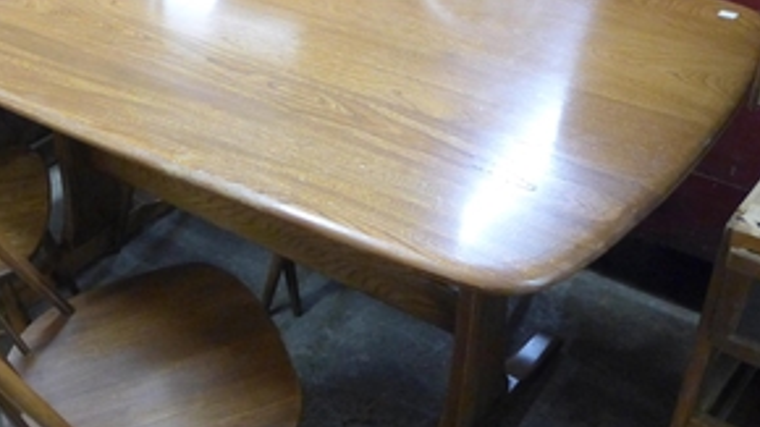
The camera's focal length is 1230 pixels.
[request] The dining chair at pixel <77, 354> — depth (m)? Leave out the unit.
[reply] 1.56
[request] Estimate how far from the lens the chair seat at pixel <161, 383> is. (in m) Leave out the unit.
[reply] 1.50
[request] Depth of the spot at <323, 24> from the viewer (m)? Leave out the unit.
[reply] 1.64
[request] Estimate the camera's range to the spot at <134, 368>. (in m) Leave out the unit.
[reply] 1.53
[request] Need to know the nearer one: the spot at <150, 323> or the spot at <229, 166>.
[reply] spot at <229, 166>
